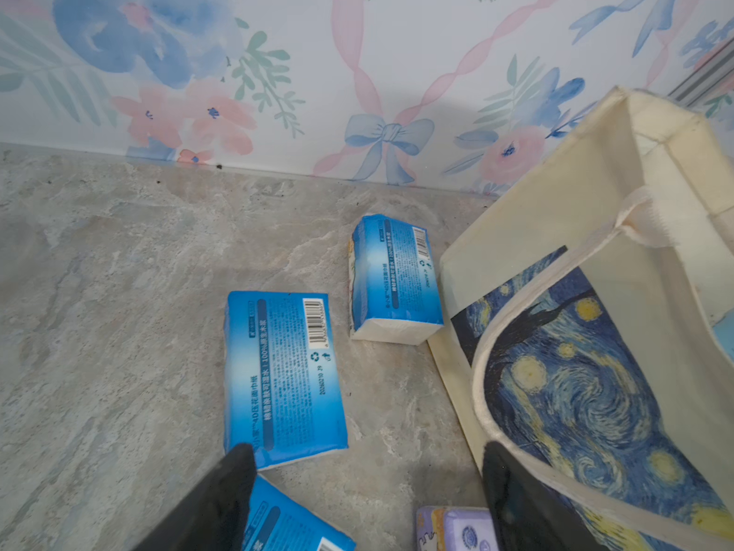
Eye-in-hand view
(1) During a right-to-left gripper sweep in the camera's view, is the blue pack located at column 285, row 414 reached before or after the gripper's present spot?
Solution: after
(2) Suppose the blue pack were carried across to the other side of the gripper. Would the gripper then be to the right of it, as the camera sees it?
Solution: no
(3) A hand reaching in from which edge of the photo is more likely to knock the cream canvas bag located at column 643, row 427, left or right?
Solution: right
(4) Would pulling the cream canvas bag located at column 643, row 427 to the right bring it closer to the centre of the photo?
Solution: no
